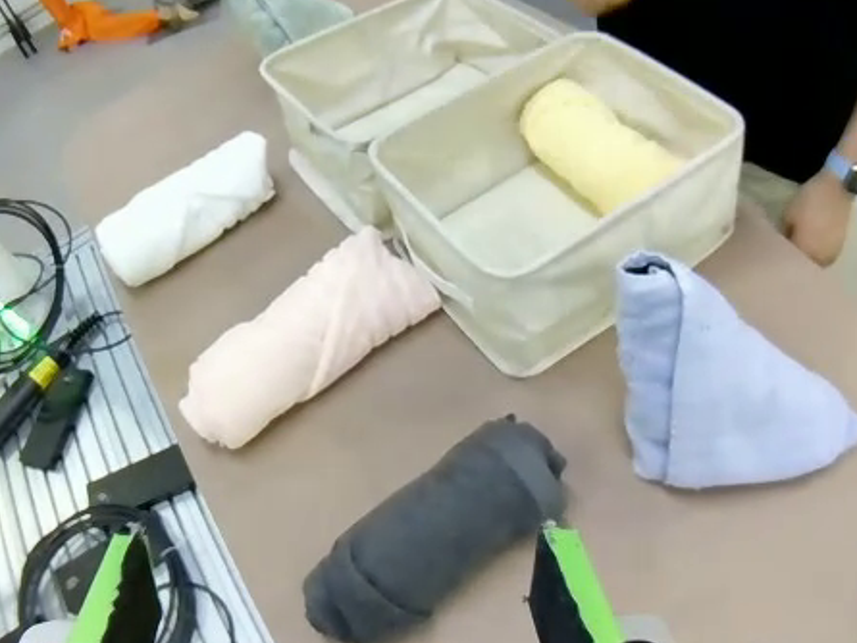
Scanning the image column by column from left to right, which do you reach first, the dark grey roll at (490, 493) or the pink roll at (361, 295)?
The pink roll
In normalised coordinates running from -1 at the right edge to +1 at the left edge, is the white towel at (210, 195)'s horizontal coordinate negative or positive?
Positive
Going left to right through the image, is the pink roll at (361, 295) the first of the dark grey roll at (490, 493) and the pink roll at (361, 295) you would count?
Yes
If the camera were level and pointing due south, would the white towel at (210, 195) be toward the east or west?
East
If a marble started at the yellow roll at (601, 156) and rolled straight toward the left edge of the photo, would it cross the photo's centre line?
Yes
